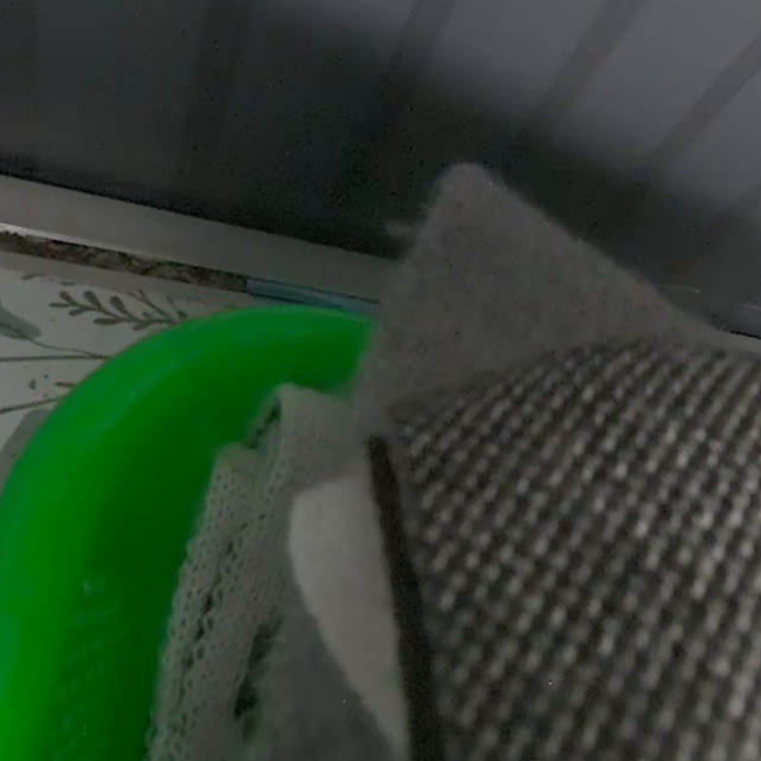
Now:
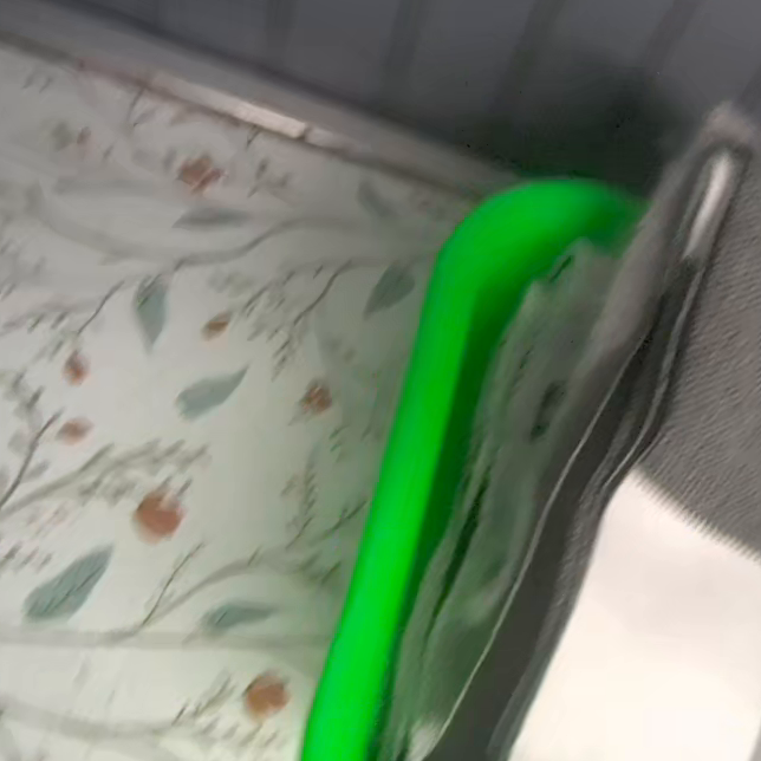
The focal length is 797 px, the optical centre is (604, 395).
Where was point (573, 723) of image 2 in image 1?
out of view
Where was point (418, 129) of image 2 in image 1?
[83, 180]
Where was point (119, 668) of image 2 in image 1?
out of view
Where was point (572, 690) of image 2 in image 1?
out of view
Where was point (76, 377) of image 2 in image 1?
out of view
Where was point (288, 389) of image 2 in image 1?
out of view
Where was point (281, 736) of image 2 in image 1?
out of view
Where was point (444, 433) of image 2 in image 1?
out of view
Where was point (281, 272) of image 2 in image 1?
out of view
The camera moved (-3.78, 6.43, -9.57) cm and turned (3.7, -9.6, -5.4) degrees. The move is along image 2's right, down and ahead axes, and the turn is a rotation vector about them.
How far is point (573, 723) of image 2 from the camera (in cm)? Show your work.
Match in image 1: out of view, so can't triangulate
Estimated depth ~ 22.8 cm
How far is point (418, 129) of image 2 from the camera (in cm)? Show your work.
Match in image 1: (83, 180)
Lens distortion: small, but non-square pixels can throw off triangulation
Estimated depth ~ 43.7 cm
